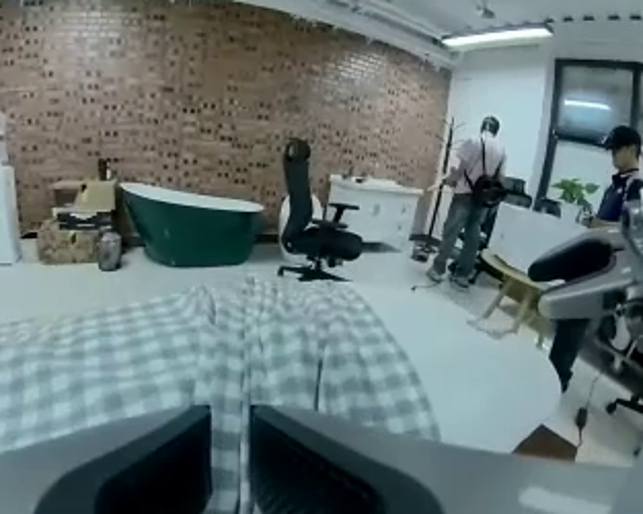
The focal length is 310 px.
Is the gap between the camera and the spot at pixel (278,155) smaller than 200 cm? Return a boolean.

False

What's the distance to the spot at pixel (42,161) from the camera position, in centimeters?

194.9 cm

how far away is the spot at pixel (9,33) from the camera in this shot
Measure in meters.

1.435 m

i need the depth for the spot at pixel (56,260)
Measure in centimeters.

195.3 cm

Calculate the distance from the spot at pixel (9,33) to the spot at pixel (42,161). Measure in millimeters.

1222 mm

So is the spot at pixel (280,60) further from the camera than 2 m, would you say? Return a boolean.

True

